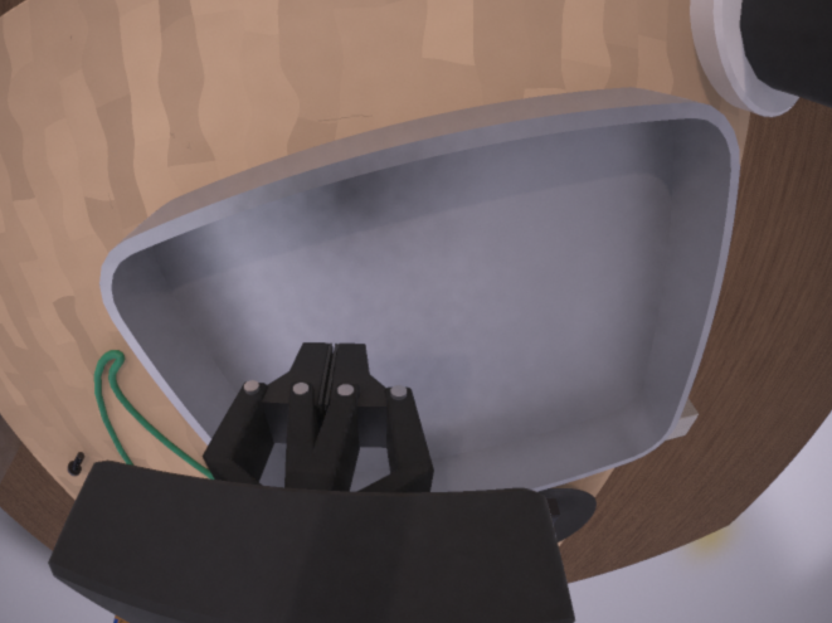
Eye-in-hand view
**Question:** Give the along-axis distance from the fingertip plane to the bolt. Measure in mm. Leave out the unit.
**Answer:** 41

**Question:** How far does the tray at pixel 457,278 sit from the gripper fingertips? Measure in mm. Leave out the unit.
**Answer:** 81

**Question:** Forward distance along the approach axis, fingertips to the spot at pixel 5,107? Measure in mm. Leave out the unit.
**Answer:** 54

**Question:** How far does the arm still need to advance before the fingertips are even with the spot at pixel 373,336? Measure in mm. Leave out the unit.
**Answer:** 61

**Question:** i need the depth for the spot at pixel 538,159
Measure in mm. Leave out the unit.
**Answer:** 160

